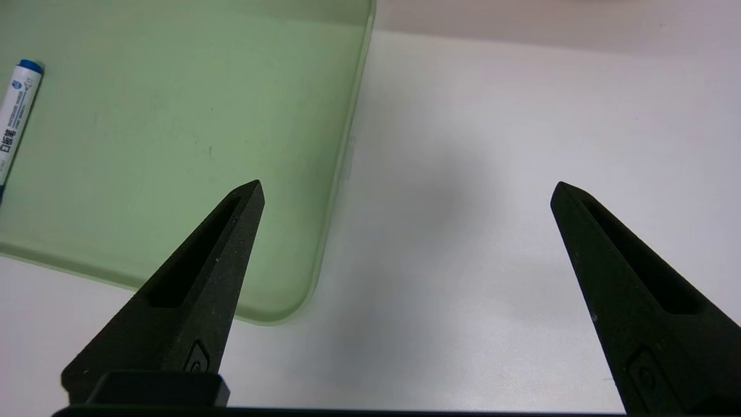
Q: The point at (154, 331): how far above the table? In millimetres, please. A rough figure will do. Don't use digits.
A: One hundred ninety-nine millimetres
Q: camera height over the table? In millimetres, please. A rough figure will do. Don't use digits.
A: Two hundred sixty millimetres
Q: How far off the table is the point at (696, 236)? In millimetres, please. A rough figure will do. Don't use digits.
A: Zero millimetres
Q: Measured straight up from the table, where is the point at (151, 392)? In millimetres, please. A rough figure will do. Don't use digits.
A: Two hundred nine millimetres
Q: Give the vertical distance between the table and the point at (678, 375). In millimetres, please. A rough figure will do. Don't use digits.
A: One hundred eighty-four millimetres
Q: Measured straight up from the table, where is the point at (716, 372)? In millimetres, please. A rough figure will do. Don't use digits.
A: One hundred eighty-eight millimetres
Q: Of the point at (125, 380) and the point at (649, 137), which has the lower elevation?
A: The point at (649, 137)
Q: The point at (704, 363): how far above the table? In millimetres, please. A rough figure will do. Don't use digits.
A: One hundred eighty-eight millimetres
